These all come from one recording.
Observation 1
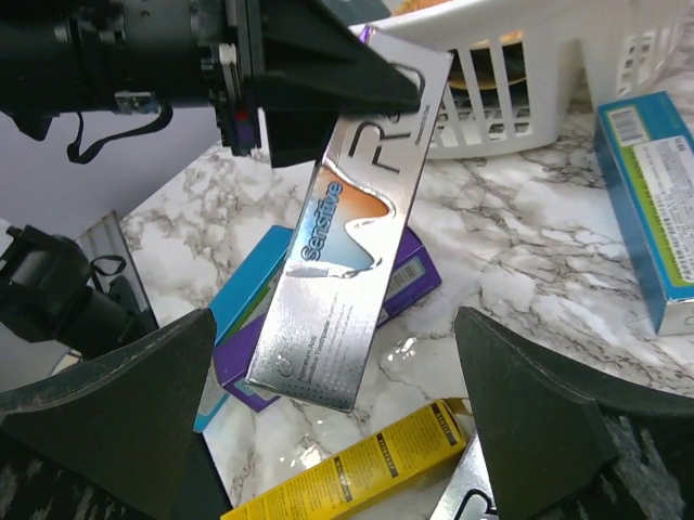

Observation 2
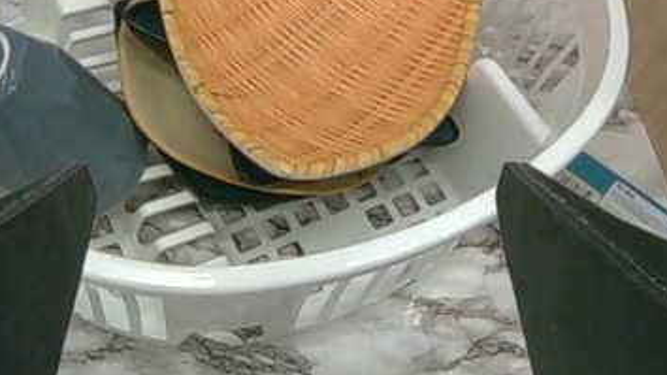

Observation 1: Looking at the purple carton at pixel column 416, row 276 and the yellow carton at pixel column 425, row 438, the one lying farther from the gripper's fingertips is the purple carton.
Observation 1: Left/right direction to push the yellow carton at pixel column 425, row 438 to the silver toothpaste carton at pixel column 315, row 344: left.
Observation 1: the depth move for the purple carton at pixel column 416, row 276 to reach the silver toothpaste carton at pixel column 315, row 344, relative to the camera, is closer
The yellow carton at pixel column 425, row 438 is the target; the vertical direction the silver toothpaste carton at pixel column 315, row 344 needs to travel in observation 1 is down.
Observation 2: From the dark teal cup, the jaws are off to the right as seen in the photo.
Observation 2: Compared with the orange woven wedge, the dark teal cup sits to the left in the photo.
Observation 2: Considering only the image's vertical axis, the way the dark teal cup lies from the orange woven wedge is down.
